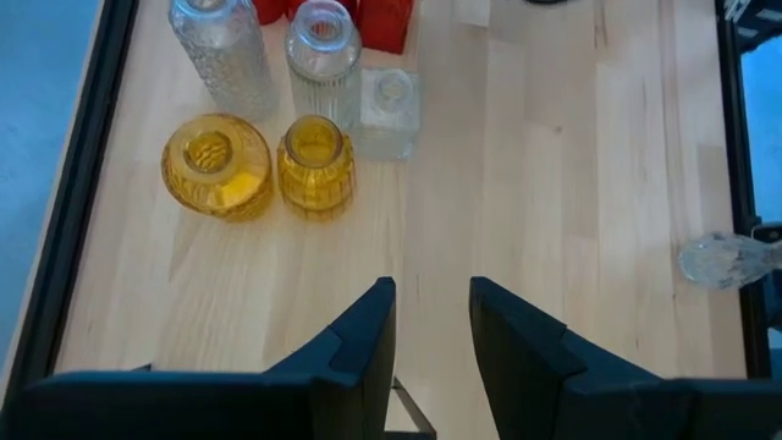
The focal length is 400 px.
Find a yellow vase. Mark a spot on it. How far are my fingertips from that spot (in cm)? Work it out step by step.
Where the fingertips would meet: pixel (430, 293), depth ~ 11.0 cm
Yellow vase: pixel (215, 164), depth ~ 25.2 cm
Forward = object depth - fingertip depth = 25.2 - 11.0 = 14.2 cm
Right of the fingertips ~ -12.4 cm
Down from the fingertips ~ -5.7 cm
Straight-line distance = sqrt(forward**2 + right**2 + down**2) = sqrt(14.2**2 + (-12.4)**2 + (-5.7)**2) = 19.7 cm
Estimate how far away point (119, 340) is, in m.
0.344
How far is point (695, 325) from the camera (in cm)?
45.6
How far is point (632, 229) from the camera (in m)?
0.464
